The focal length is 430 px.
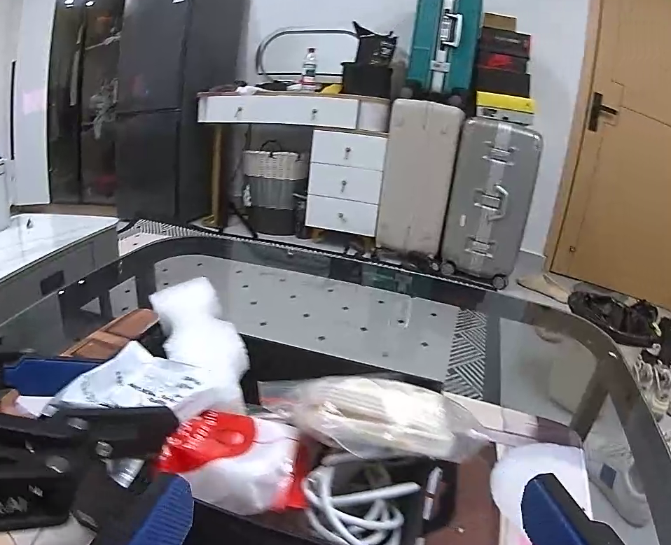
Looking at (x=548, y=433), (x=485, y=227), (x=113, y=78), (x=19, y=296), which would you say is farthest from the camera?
(x=113, y=78)

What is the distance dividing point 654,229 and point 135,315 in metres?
2.458

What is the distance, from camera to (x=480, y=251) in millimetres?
1799

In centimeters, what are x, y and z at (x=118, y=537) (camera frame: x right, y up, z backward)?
(-4.6, -5.1, -6.7)

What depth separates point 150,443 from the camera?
5.73 inches

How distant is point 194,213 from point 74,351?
2134mm

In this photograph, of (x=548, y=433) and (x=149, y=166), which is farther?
(x=149, y=166)

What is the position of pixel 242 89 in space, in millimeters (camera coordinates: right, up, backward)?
(-459, 931, -1980)

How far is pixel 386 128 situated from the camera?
73.08 inches

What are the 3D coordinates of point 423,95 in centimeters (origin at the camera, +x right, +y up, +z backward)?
(36.4, 78.9, -174.8)

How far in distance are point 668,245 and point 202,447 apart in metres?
2.577

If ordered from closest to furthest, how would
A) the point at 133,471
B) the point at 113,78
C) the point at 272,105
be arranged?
the point at 133,471 < the point at 272,105 < the point at 113,78

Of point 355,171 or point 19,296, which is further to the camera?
point 355,171

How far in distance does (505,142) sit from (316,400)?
1734 mm

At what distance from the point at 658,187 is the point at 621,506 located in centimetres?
228.0

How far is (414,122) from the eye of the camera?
175.4cm

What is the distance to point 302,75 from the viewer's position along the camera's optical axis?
1931 millimetres

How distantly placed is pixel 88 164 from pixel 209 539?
2.940 m

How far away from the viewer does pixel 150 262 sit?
0.622 meters

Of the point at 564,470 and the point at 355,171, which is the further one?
the point at 355,171

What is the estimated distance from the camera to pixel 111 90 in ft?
7.353

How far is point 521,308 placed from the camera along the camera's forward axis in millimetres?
562

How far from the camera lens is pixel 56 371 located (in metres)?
0.166
